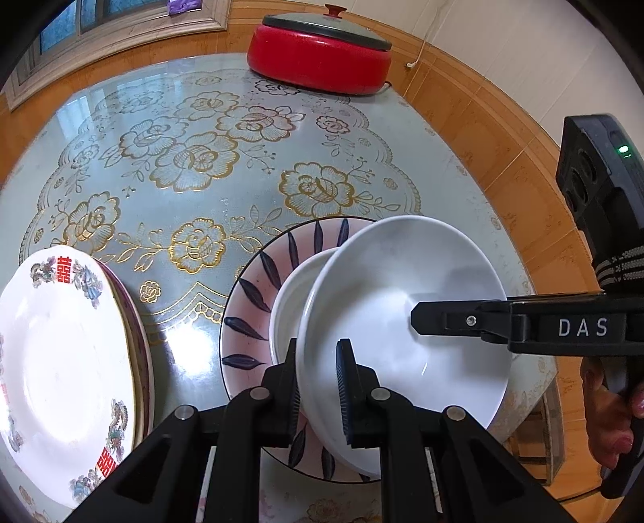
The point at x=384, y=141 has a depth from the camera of 0.351 meters.
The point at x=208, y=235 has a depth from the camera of 0.208 meters.
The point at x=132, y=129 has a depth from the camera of 0.244 meters.
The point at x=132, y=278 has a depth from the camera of 0.172 meters.
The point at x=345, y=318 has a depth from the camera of 0.129 meters.
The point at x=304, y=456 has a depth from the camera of 0.113 meters.
